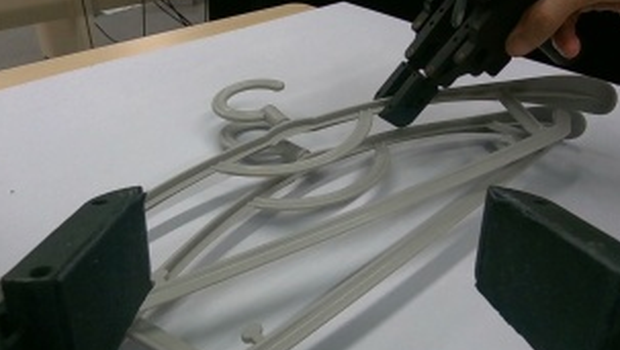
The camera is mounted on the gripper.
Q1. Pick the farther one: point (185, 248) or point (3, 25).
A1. point (3, 25)

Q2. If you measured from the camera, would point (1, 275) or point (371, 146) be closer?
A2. point (1, 275)

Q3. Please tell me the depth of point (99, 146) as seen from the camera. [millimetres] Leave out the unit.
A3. 324

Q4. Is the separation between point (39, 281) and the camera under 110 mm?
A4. Yes

